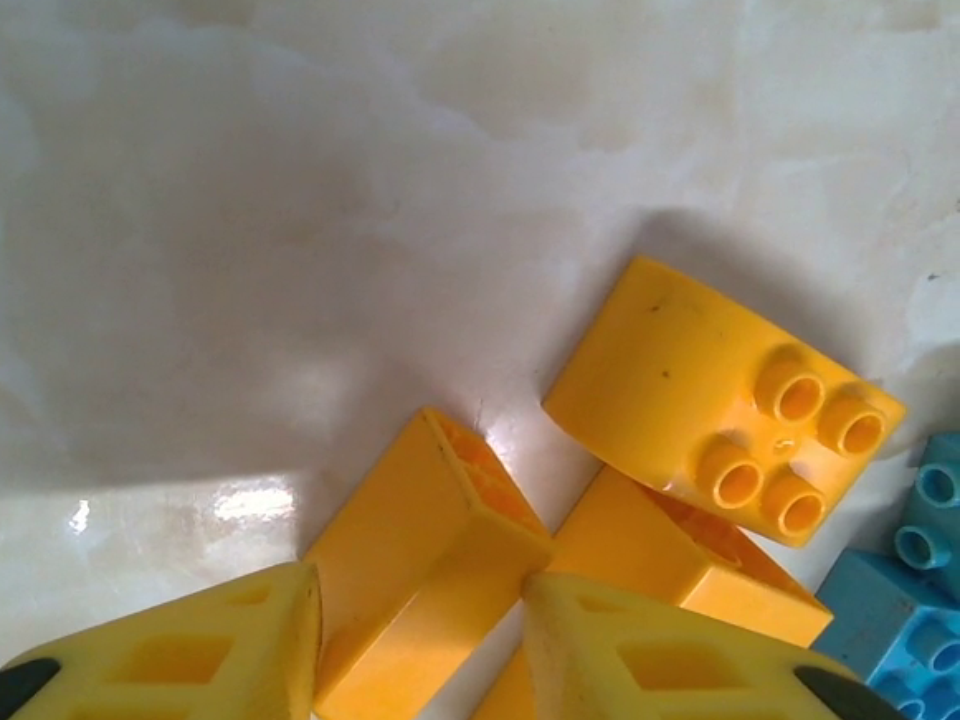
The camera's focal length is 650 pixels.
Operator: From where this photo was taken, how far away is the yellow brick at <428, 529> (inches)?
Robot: About 3.5 inches
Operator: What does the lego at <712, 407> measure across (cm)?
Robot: About 3.0 centimetres
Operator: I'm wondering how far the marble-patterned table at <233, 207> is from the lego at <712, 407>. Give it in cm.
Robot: About 7.8 centimetres
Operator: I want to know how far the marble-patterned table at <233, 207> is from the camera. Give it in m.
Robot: About 0.093 metres
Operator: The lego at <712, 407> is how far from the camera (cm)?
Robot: About 10.1 centimetres
